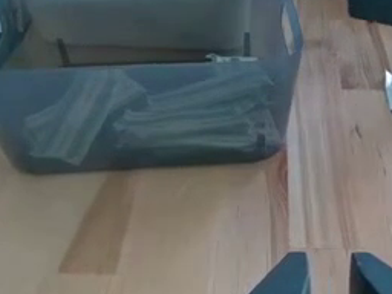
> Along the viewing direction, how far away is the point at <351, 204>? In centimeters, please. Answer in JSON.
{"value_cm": 29.0}
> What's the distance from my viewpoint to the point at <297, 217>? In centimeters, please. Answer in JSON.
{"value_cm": 28.7}
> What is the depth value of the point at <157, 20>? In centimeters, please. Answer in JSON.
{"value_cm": 39.9}
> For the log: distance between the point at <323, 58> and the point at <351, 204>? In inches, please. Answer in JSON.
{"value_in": 6.3}
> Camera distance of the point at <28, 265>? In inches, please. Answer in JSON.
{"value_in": 11.1}
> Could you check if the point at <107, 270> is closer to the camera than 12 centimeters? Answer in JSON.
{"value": false}
